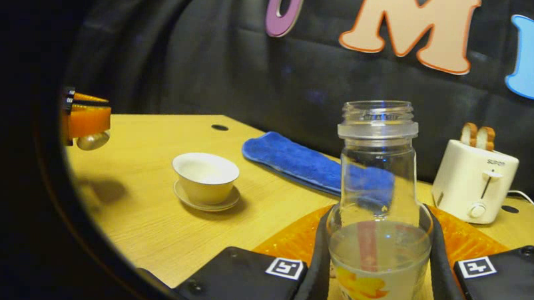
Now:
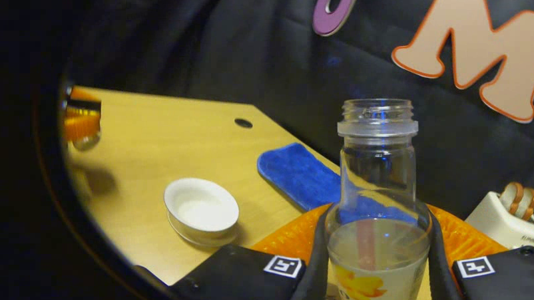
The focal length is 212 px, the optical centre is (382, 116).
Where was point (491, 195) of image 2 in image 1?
[453, 142]
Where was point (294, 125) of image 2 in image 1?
[265, 121]
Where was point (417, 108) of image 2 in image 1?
[369, 80]
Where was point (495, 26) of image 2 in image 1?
[420, 3]
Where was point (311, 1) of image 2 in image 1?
[262, 10]
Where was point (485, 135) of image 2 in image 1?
[431, 91]
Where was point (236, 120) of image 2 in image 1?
[212, 126]
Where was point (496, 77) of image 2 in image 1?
[428, 42]
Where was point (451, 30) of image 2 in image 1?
[384, 13]
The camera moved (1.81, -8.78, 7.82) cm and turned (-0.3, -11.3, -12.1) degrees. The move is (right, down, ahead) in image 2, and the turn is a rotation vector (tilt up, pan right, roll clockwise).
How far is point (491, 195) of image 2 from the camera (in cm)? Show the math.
Match in image 1: (453, 142)
Lens distortion: too large to triangulate
Depth ≈ 38.4 cm
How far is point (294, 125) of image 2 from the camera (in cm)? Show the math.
Match in image 1: (265, 121)
Lens distortion: too large to triangulate
Depth ≈ 62.1 cm
